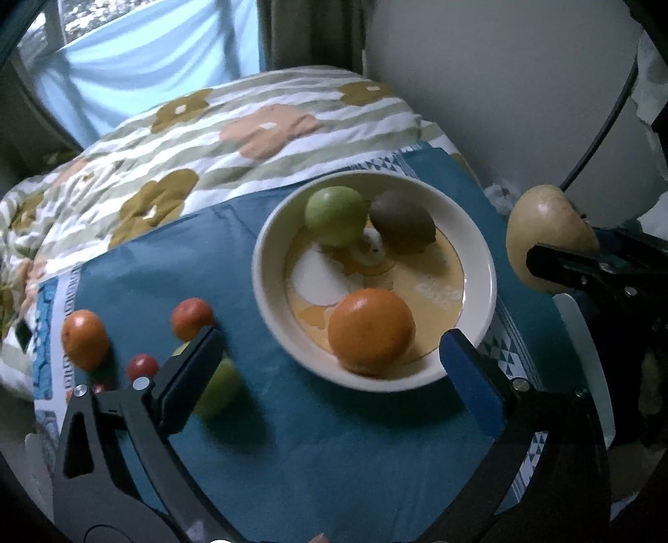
Tell me which of the surface at x=530, y=144 and the surface at x=371, y=284 is more distant from the lens. Return JSON.
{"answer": "surface at x=530, y=144"}
Looking at this photo, what's the depth of the surface at x=461, y=177? Report lengths in centimeters. Return JSON.
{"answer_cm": 28.7}
Give the depth of the surface at x=398, y=154 relative to the camera. Report lengths in centimeters. Return JSON.
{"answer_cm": 30.8}
How far is the surface at x=524, y=305 from where the picture was taken? Report lengths in centimeters. Return JSON.
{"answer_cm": 20.1}
Please report the distance between the lens and the surface at x=340, y=475. Report lengths in centimeters. Return JSON.
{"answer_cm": 13.6}
For this image, determine the depth of the surface at x=207, y=77. Report lengths in centimeters. Return JSON.
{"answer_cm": 101.7}
